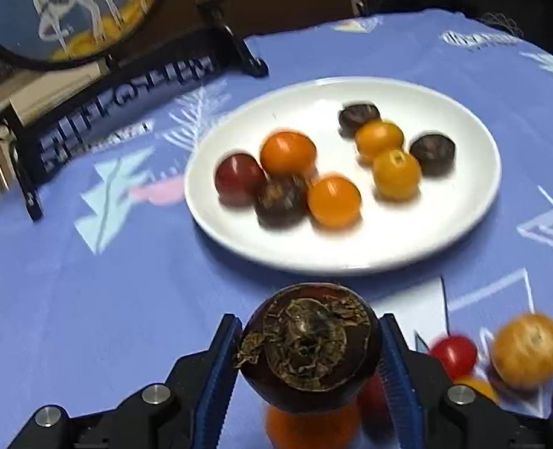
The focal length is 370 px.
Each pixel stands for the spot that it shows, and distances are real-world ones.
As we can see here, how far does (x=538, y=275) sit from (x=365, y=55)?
0.418 m

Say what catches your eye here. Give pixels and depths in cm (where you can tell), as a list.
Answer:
- dark water chestnut (310, 343)
- white plate (434, 247): 19.9 cm

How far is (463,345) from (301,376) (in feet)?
0.372

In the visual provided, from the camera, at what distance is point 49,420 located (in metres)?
0.064

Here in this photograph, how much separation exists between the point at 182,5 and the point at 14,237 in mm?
1003

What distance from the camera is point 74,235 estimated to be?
351mm

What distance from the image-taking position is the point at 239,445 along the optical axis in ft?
0.578

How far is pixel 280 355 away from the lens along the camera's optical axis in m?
0.098

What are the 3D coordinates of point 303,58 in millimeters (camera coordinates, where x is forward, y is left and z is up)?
(541, -39, 260)

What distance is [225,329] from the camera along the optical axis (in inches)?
4.23

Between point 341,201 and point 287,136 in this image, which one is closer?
point 341,201

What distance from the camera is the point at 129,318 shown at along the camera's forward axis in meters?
0.257

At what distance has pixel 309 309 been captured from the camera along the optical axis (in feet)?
0.344

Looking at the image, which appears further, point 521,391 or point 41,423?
point 521,391

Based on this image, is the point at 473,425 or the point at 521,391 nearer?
the point at 473,425

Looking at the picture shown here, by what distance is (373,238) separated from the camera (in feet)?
0.826

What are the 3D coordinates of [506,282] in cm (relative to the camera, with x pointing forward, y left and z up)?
(20.6, -14.9, -3.7)

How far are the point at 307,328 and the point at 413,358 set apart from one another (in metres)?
0.030
